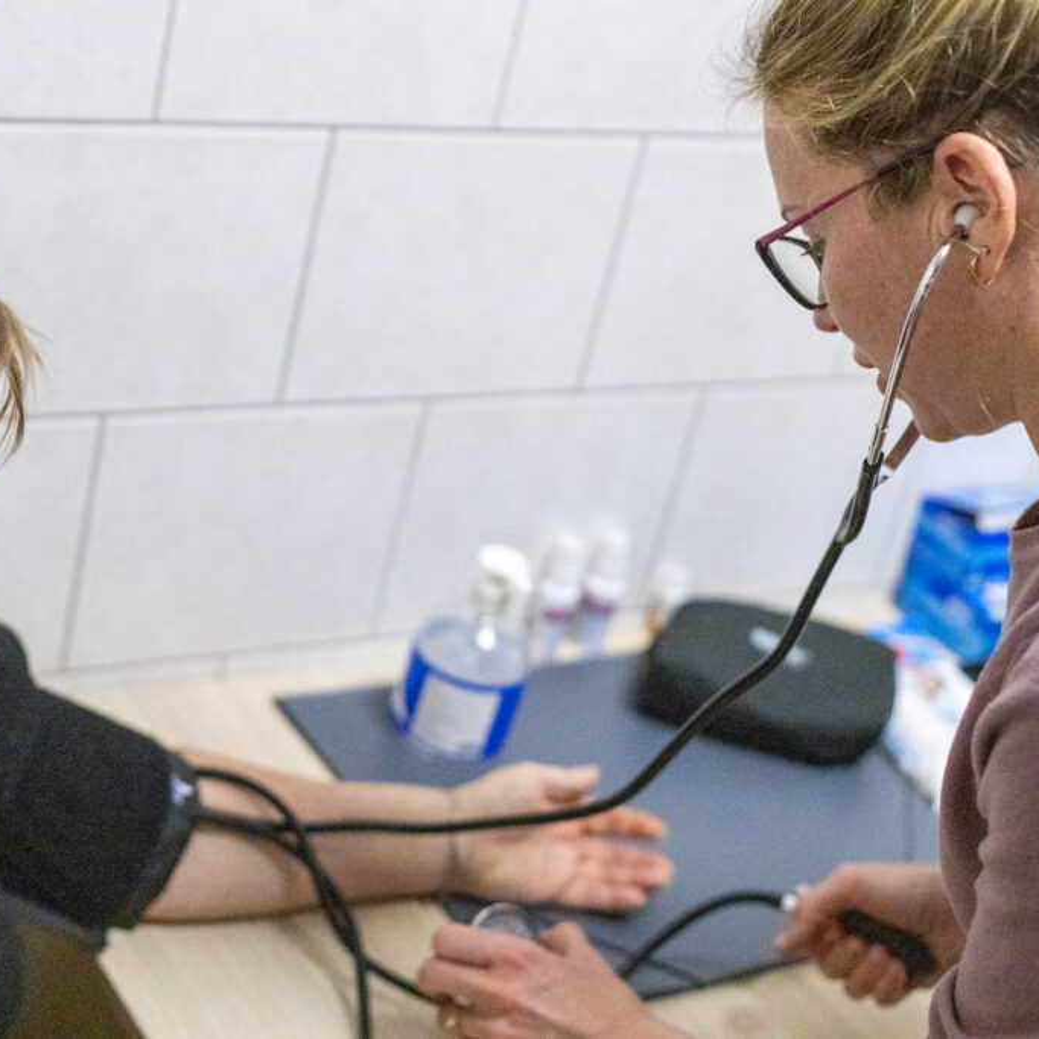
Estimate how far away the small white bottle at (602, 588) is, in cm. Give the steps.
Endpoints: (617, 523), (592, 654)
Real span ≈ 14.2 cm
Span in pixels = √((617 - 592)² + (654 - 523)²) = 133 px
Focal length ≈ 1660 px
Depth = focal length · real span / span in pixels = 1660 · 14.2 / 133 = 177.2 cm
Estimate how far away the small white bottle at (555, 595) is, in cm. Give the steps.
Endpoints: (568, 528), (543, 663)
Real span ≈ 14.4 cm
Span in pixels = √((568 - 543)² + (663 - 528)²) = 137 px
Depth = focal length · real span / span in pixels = 1660 · 14.4 / 137 = 174.5 cm
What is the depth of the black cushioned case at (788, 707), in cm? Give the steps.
Endpoints: (643, 651), (890, 716)
Real span ≈ 25.5 cm
Span in pixels = √((890 - 643)² + (716 - 651)²) = 255 px
Depth = focal length · real span / span in pixels = 1660 · 25.5 / 255 = 166.0 cm
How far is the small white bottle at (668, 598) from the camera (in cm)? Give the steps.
Endpoints: (680, 562), (650, 637)
Real span ≈ 9.0 cm
Span in pixels = √((680 - 650)² + (637 - 562)²) = 81 px
Depth = focal length · real span / span in pixels = 1660 · 9.0 / 81 = 184.4 cm
